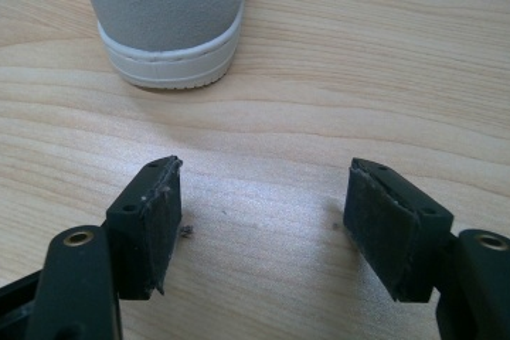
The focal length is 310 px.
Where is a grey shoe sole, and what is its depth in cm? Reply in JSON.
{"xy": [190, 67], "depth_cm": 12.0}
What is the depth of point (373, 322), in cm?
9.1
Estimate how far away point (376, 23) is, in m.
0.159
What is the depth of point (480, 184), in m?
0.114
